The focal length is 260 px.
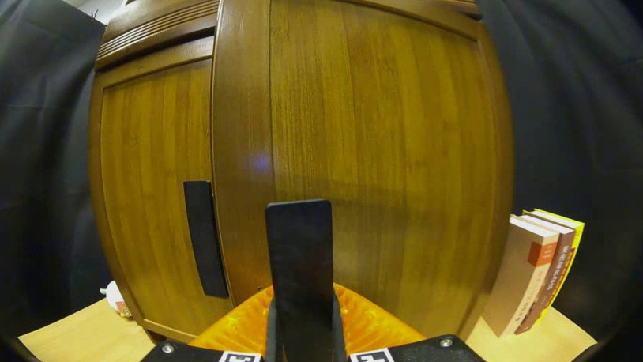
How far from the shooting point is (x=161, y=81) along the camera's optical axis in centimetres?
24.4

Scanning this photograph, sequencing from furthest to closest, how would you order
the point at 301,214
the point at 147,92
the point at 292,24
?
the point at 147,92 > the point at 292,24 > the point at 301,214

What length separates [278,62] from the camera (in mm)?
145

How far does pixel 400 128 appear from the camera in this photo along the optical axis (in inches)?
7.15

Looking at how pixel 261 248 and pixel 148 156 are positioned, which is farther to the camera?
pixel 148 156

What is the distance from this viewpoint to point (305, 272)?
0.363 feet

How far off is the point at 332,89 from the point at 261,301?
0.153 meters

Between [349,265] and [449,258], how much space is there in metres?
0.116

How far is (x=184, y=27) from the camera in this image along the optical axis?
0.225 m

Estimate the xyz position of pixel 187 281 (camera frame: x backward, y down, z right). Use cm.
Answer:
(-28.4, 15.9, -17.8)

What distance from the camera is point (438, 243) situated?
8.21 inches

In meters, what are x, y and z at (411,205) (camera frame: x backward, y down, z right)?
(-0.193, 0.022, 0.073)

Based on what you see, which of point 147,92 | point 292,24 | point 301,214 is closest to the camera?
point 301,214

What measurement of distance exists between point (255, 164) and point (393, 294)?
174mm

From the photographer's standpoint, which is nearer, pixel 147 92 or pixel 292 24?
pixel 292 24

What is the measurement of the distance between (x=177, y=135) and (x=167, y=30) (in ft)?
0.552

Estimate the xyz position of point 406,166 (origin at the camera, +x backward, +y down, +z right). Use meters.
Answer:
(-0.187, -0.012, 0.066)

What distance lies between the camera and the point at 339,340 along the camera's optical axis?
83 millimetres

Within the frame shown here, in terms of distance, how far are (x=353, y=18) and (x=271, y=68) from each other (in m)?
0.081

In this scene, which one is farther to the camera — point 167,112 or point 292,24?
point 167,112

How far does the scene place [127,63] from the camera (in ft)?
0.789

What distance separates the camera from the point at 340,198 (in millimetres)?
170

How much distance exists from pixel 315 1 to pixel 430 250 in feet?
0.821
